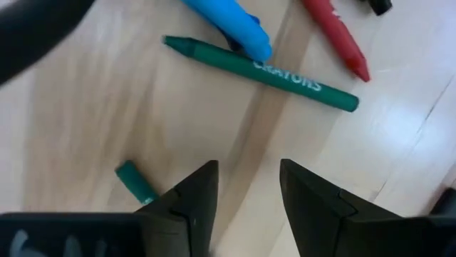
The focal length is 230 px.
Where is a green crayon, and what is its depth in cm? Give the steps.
Position in the image: (263, 71)
Endpoints: (162, 38), (358, 104)
Size in pixels = √((358 − 162)² + (104 − 38)²) = 207 px
Physical size ≈ 9.0 cm
Depth = focal length × physical size ÷ size in pixels = 230 × 9.0 ÷ 207 = 10.0 cm
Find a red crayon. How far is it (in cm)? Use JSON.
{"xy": [335, 36], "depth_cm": 9.6}
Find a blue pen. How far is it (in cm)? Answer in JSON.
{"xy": [228, 17], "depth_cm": 8.1}
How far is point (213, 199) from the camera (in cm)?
8.8
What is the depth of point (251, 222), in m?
0.124
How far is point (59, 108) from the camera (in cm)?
9.7
